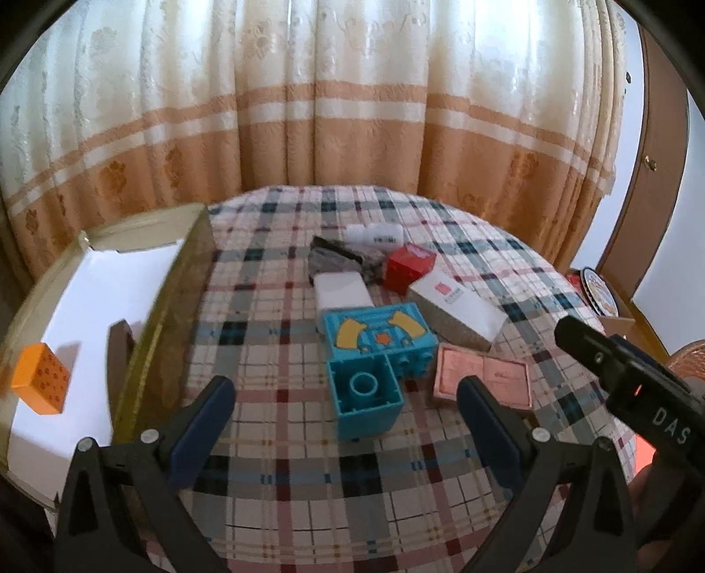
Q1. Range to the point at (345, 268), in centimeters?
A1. 21.8

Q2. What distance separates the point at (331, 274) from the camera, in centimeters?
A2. 21.4

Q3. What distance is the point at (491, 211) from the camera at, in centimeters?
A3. 56.9

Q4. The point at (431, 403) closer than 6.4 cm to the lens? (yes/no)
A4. no

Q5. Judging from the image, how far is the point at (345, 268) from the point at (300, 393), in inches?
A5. 4.1

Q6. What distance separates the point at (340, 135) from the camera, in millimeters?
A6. 384

